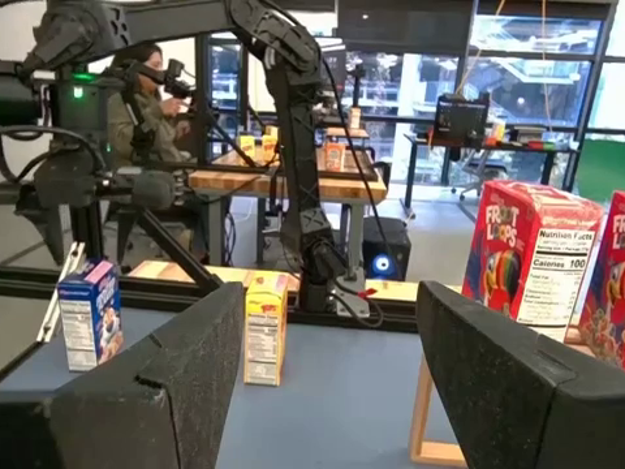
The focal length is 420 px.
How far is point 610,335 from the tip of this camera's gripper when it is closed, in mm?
292

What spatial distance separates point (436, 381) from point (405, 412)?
0.464 meters

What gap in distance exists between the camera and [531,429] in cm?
6.4

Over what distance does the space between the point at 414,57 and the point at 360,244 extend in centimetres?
260.2

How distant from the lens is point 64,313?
508 millimetres

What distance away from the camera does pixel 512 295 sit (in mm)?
279

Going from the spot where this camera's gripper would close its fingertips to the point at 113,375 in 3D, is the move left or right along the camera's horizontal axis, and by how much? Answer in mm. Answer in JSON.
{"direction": "left", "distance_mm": 37}

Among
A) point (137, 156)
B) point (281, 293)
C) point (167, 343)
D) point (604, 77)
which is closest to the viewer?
point (167, 343)

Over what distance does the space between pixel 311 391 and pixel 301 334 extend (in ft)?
0.458

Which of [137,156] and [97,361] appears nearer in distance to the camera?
[97,361]

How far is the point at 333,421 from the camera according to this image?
49.0 centimetres

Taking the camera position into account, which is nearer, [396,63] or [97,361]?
[97,361]

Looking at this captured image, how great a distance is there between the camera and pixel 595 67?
3.672 meters

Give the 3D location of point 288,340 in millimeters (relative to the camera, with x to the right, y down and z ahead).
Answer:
(-38, 164, 654)

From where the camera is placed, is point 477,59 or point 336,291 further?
point 477,59

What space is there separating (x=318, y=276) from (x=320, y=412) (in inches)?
7.93

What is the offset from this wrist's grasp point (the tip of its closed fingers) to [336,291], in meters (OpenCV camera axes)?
(0.032, 0.076, 0.593)

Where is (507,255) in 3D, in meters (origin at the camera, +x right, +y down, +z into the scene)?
(0.132, 0.014, 0.287)

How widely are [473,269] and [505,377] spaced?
28.2cm

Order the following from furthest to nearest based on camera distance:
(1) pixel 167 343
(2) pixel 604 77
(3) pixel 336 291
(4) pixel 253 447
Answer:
(2) pixel 604 77
(3) pixel 336 291
(4) pixel 253 447
(1) pixel 167 343

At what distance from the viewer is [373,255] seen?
2200mm

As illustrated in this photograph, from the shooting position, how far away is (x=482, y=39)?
144.87 inches

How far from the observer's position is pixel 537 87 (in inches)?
149.30

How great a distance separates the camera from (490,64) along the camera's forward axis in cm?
374.6

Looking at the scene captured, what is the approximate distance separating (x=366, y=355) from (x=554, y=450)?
590 millimetres

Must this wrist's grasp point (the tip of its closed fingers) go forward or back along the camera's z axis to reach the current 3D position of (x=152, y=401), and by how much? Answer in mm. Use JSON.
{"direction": "back", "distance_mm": 55}

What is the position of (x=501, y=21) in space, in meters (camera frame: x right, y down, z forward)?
(1.627, -1.829, 3.614)
